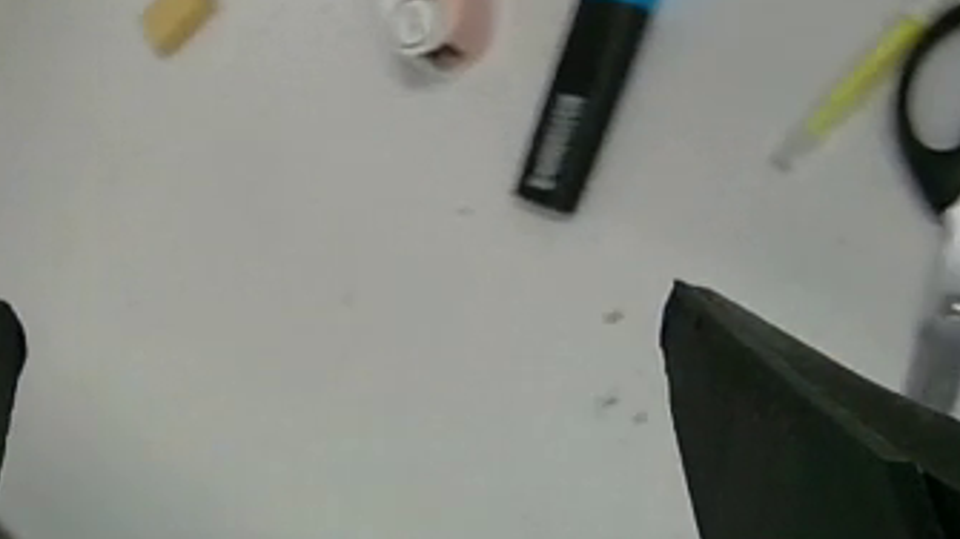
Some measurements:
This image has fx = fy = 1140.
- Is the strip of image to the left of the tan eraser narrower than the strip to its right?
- yes
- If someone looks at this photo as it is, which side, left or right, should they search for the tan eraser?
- left
